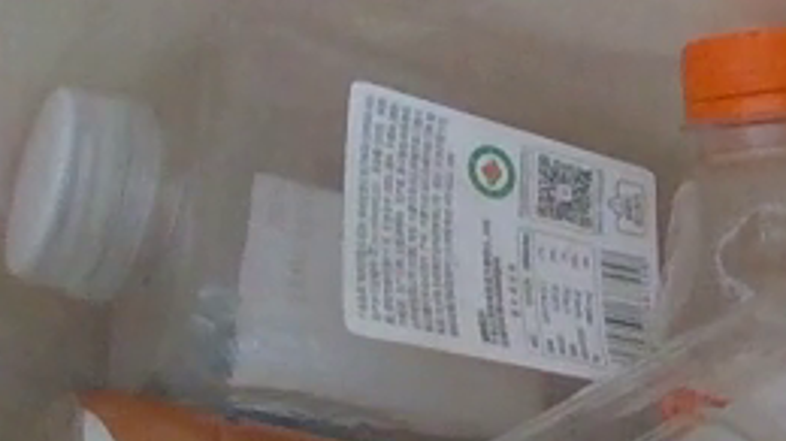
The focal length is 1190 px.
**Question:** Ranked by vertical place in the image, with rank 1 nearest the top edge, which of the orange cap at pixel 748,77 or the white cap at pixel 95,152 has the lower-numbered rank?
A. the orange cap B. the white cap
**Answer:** A. the orange cap

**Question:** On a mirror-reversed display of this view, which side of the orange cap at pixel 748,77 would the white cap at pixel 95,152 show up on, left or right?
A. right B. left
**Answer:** A. right

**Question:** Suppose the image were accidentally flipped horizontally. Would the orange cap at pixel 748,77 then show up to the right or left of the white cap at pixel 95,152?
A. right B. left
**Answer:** B. left

